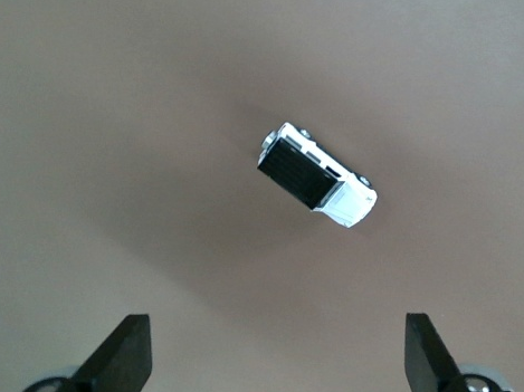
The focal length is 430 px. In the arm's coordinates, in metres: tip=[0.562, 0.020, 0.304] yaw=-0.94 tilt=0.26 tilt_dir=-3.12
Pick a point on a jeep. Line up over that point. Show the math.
Jeep: pixel (316, 175)
Spot straight below the gripper: (340, 130)
Error right in the picture ≈ -0.019 m
Error up in the picture ≈ -0.033 m
Picture right, in the arm's axes = (cos(yaw), sin(yaw)) = (cos(-0.94), sin(-0.94)) = (0.590, -0.808)
Picture up, in the arm's axes = (-sin(yaw), cos(yaw)) = (0.808, 0.590)
Move = error right × picture right + error up × picture up = -0.019 × (0.590, -0.808) + (-0.033) × (0.808, 0.590) = (-0.038, -0.004) m
New position = tip + move = (0.562, 0.020) + (-0.038, -0.004) = (0.524, 0.016) m
Distance to move = √((-0.038)² + (-0.004)²) = 0.038 m
Lined up before moving (within 0.02 m)? 0.038 ≥ 0.02, so no
